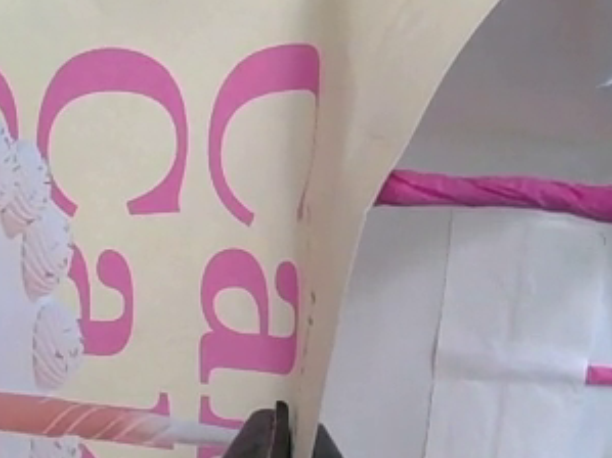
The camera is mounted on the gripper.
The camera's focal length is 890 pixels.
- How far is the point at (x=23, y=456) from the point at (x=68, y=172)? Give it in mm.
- 52 millimeters.
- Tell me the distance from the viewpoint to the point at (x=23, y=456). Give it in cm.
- 14.5 centimeters.
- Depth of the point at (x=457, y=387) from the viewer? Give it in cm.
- 23.0 centimeters.
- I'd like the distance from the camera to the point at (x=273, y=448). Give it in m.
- 0.121 meters.
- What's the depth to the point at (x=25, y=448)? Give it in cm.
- 14.6 centimeters.
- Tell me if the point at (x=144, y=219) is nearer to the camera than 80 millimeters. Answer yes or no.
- No.
